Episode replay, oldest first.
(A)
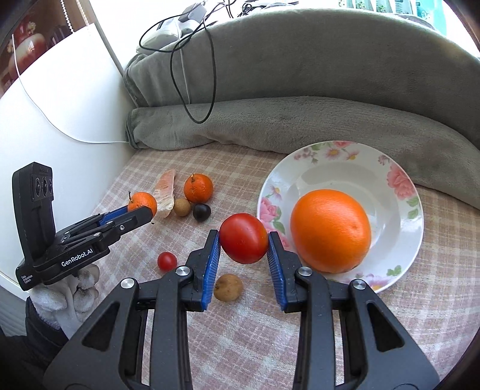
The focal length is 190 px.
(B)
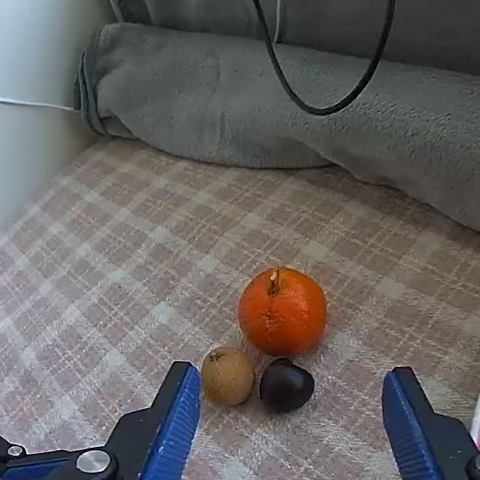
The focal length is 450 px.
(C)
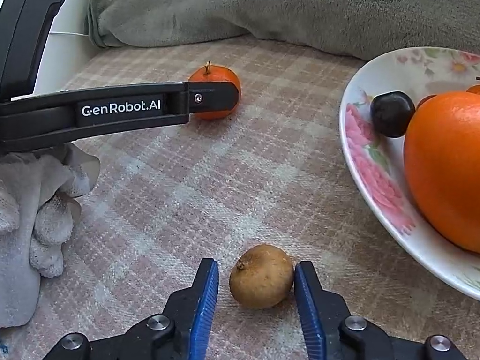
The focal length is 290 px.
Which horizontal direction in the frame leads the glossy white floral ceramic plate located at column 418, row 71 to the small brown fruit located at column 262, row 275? Left.
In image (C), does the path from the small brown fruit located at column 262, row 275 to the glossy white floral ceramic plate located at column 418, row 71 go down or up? Up.
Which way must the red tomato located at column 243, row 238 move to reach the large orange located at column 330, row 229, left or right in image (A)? Right.
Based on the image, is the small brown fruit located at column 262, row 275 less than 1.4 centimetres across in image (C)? Nope.
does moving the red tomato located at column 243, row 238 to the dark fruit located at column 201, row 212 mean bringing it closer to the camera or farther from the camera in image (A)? Farther.
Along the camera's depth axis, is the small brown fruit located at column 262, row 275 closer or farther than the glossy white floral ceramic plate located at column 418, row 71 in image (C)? Closer.
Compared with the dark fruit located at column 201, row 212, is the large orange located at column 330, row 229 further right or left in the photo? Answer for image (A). Right.
